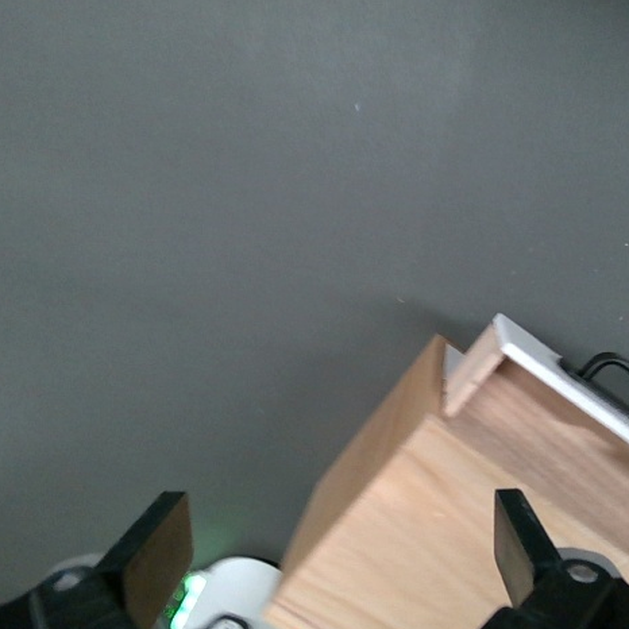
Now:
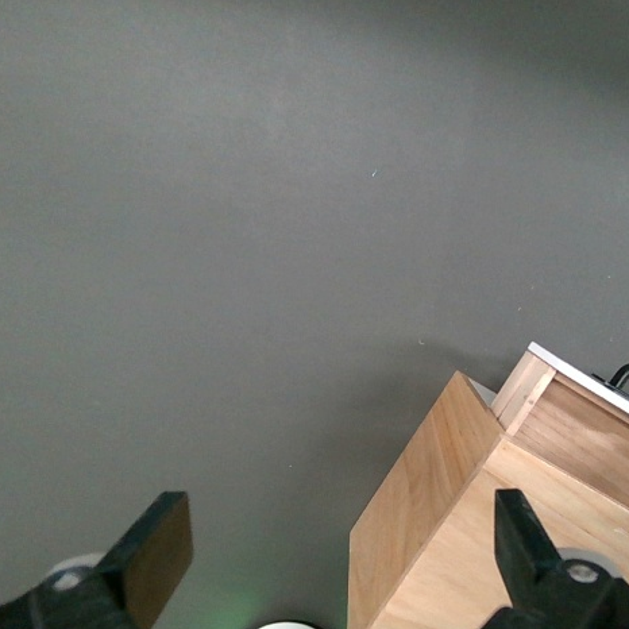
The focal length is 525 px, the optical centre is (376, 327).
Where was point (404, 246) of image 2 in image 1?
[387, 191]
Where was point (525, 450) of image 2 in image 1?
[457, 435]
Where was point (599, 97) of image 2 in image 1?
out of view
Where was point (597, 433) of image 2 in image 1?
[566, 426]
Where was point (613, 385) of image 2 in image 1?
[579, 375]
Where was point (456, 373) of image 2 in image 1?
[436, 336]
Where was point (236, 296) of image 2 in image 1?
[211, 231]
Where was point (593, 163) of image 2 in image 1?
[621, 106]
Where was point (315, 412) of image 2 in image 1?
[286, 359]
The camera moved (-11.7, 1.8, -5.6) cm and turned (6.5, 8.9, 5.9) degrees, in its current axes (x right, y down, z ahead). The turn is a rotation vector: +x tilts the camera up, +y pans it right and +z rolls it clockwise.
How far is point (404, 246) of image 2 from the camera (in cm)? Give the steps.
In image 1: (387, 191)
Lens distortion: small
With the camera's turn undone = (387, 191) rotated by (-6.5, -8.9, -5.9) degrees = (295, 256)
Shift in x = 295 - 404 = -109 px
Pixels from centre = 295 - 376 = -81 px
Depth = (focal length * move right - pixels from centre * move ahead) / shift = (525 * (-11.7) - (-81) * (-5.6)) / (-109) = (-6142.5 - 453.6) / (-109) = -6596.1 / (-109) = 60.5 cm
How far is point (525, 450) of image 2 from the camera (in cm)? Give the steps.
In image 1: (457, 435)
Lens distortion: small
With the camera's turn undone = (457, 435) rotated by (-6.5, -8.9, -5.9) degrees = (390, 492)
Shift in x = 390 - 525 = -135 px
Pixels from centre = 390 - 376 = 14 px
Depth = (focal length * move right - pixels from centre * move ahead) / shift = (525 * (-11.7) - 14 * (-5.6)) / (-135) = (-6142.5 - (-78.4)) / (-135) = -6064.1 / (-135) = 44.9 cm
